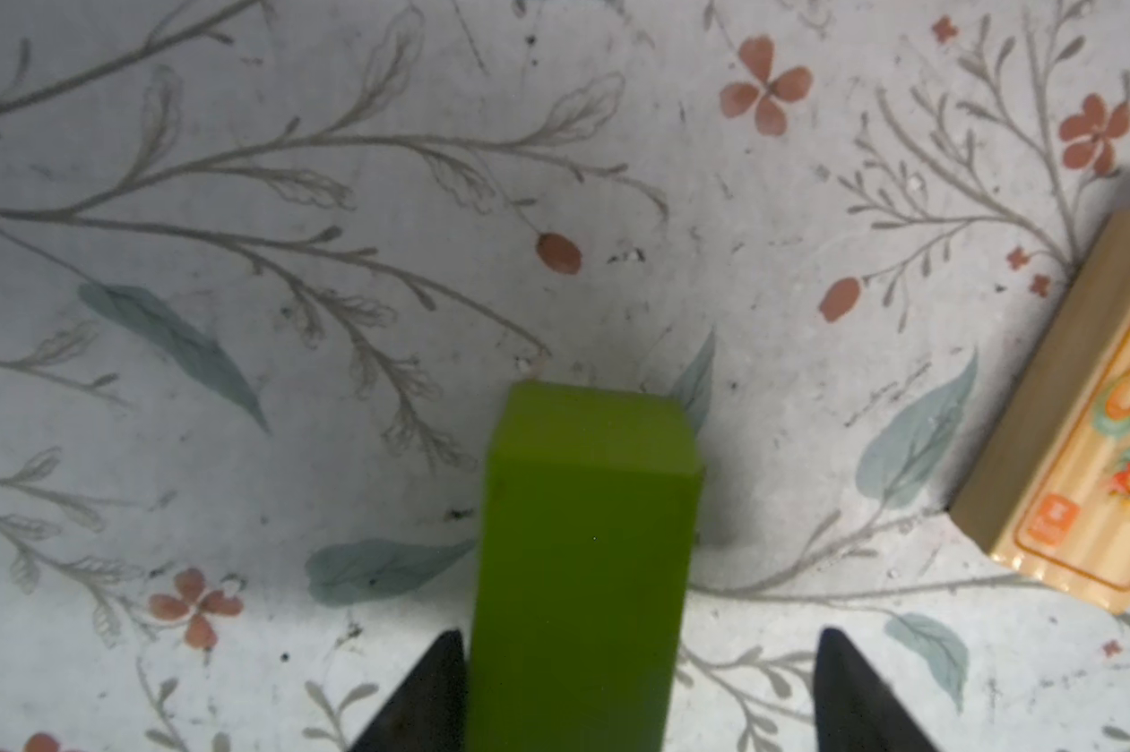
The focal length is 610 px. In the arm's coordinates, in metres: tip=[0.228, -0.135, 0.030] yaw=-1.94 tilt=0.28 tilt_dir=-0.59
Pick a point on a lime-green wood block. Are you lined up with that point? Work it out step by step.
Lime-green wood block: at (577, 575)
Spot straight below the gripper: (633, 671)
Error right in the image ≈ -0.008 m
Error up in the image ≈ 0.021 m
Image right, in the arm's axes = (cos(yaw), sin(yaw)) = (cos(-1.94), sin(-1.94)) = (-0.361, -0.933)
Image up, in the arm's axes = (-sin(yaw), cos(yaw)) = (0.933, -0.361)
Move = error right × image right + error up × image up = -0.008 × (-0.361, -0.933) + 0.021 × (0.933, -0.361) = (0.022, 0.000) m
Goal = tip + move = (0.228, -0.135) + (0.022, 0.000) = (0.250, -0.135) m
Length of the move = √(0.022² + 0.000²) = 0.022 m
Lined up (within 0.02 m)? 0.022 ≥ 0.02, so no
